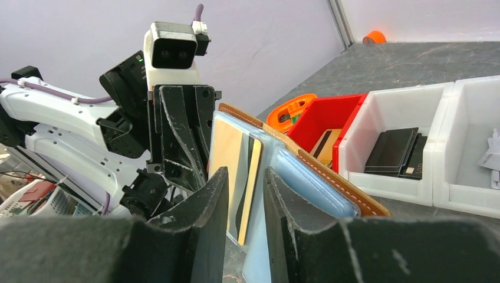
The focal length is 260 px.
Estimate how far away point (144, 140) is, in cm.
36.8
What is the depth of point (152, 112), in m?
0.266
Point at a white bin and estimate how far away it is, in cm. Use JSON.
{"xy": [408, 107], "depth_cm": 41.1}
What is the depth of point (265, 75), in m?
0.857
